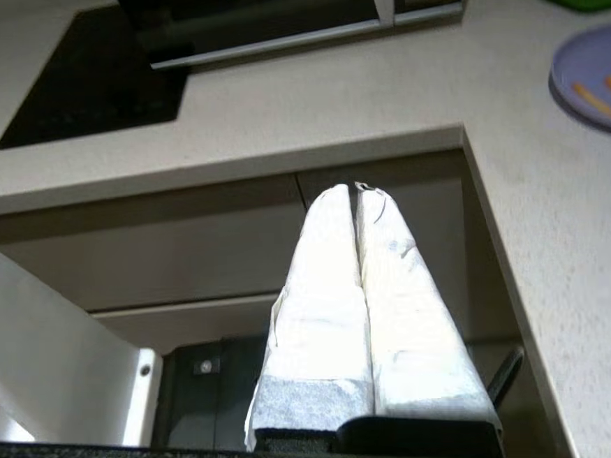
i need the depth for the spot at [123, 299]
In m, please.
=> About 0.956 metres
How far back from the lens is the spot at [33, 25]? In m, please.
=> About 0.994 metres
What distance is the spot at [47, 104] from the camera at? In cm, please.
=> About 76.9 centimetres
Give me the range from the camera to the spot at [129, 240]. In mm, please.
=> About 775 millimetres
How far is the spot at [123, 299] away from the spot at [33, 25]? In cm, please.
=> About 64.3 centimetres
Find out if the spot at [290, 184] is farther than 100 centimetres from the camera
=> No
